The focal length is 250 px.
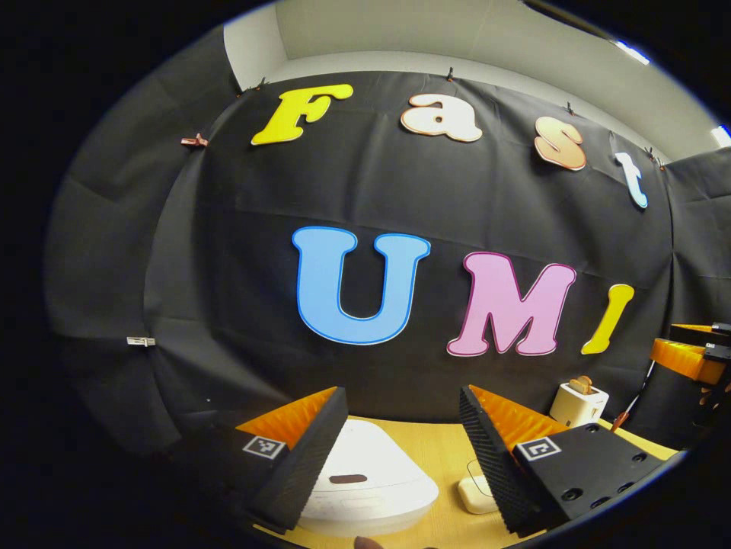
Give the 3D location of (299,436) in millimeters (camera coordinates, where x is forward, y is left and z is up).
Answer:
(79, 31, -76)

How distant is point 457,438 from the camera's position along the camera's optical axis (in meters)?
0.562

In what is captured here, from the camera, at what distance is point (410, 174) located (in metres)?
0.572

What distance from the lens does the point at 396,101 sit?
594 mm

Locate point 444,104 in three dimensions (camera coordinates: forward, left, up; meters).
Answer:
(0.571, -0.220, 0.627)

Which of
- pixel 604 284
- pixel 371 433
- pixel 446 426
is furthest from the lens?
pixel 446 426

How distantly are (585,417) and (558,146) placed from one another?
99.9 centimetres

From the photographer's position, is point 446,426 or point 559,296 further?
point 446,426

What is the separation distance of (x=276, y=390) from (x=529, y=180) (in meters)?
1.066

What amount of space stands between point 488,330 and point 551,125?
0.832m

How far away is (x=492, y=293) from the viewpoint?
0.543 m

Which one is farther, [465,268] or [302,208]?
[302,208]

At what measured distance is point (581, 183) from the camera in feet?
1.569

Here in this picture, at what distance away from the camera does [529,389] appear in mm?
581

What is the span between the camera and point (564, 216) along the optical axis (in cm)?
50.0

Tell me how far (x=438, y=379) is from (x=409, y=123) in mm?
845

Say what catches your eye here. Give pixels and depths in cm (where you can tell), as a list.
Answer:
- wooden worktop (444, 446): 52.5 cm
- small white toaster (578, 402): 43.4 cm
- white rice cooker (368, 488)

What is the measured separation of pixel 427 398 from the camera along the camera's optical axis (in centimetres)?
63.2
